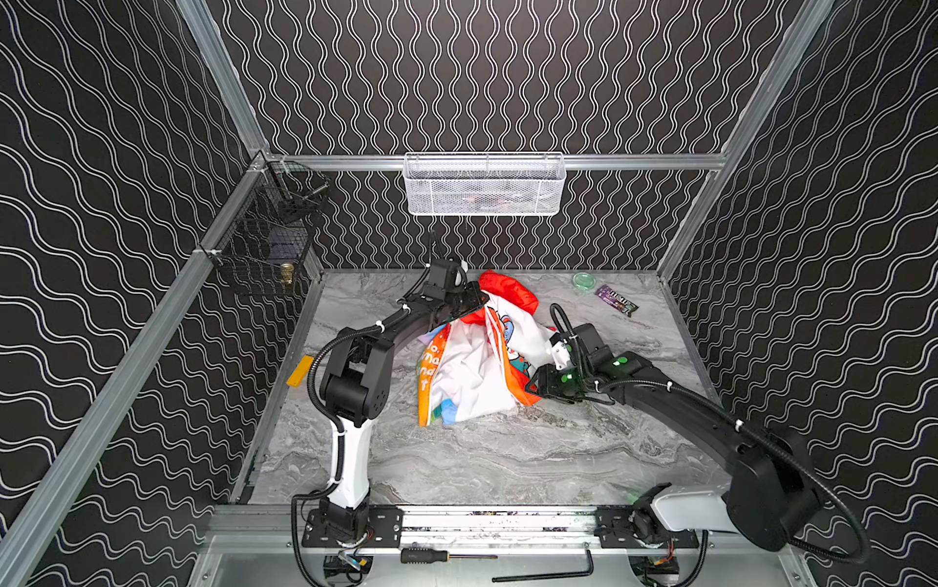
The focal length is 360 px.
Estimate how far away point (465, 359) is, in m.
0.956
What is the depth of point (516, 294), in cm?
110.0
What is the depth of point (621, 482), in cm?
81.6
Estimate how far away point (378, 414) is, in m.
0.588
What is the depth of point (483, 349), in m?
0.969
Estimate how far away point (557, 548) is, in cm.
74.6
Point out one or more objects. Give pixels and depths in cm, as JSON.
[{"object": "black allen key", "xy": [589, 554], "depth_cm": 72.2}, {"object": "green round lid", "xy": [586, 283], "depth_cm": 118.0}]
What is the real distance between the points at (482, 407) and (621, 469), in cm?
34.4
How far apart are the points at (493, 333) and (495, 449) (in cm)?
28.2
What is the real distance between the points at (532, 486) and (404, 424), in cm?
33.4
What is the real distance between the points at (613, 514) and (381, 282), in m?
0.899
